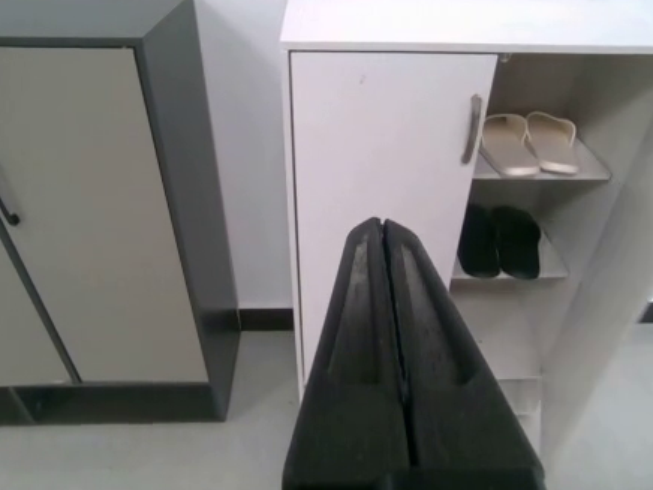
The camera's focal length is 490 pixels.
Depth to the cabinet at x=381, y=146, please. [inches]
Approx. 24.7 inches.
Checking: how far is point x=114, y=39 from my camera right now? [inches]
Approx. 21.9 inches.
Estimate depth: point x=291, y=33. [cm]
Approx. 57.7 centimeters.
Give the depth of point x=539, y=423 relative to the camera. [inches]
Approx. 37.2 inches.
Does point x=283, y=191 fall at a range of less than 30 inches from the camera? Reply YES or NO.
NO.
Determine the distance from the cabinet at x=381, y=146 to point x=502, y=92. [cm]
Approx. 34.4 centimeters.
